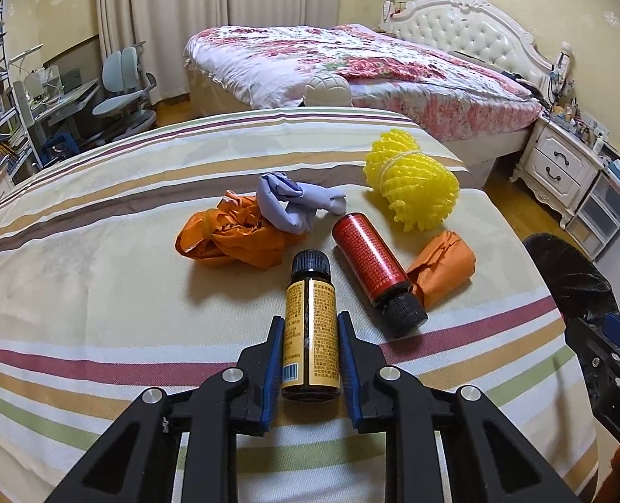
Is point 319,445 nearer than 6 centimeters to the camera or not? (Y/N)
N
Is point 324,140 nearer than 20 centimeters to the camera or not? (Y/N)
N
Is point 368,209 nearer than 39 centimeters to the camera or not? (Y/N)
Y
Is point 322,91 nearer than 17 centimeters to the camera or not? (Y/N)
N
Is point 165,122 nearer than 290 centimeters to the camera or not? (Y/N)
Y
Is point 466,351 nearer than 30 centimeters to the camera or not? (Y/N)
Y
